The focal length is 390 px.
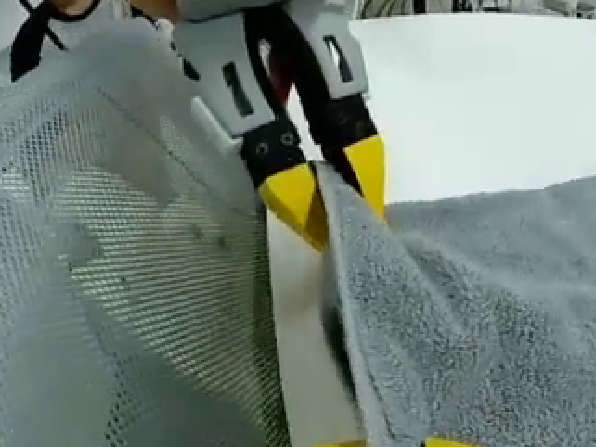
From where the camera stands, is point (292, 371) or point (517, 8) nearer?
point (292, 371)

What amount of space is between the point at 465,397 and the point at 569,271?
0.093 metres

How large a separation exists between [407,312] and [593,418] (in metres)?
0.086

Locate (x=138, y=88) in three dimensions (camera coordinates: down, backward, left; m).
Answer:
(-0.102, -0.266, 0.123)

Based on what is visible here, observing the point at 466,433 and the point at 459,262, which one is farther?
the point at 459,262

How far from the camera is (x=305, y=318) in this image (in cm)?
20.0

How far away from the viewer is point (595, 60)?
45.1 cm

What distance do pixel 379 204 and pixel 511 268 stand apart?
0.072m

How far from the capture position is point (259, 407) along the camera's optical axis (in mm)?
167

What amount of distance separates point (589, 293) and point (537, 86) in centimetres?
33.9

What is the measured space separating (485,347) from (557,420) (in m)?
0.041

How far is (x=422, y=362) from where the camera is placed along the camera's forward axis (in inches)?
5.07

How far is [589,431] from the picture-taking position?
100mm

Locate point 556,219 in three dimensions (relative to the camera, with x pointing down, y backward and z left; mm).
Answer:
(-5, -188, -144)

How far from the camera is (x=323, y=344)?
7.29 inches

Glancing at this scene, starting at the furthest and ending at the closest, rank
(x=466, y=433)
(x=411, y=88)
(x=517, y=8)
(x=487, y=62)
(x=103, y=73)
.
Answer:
(x=517, y=8)
(x=487, y=62)
(x=411, y=88)
(x=103, y=73)
(x=466, y=433)

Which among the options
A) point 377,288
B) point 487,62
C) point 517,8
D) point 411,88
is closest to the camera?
point 377,288

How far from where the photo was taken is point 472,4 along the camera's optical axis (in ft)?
6.641

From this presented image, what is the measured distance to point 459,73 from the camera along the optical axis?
0.431m

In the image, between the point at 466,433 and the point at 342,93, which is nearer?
the point at 466,433

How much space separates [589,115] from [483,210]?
24.1 centimetres

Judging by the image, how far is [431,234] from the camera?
0.198 meters

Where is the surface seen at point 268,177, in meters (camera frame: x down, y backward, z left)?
(-0.020, -0.173, 0.013)
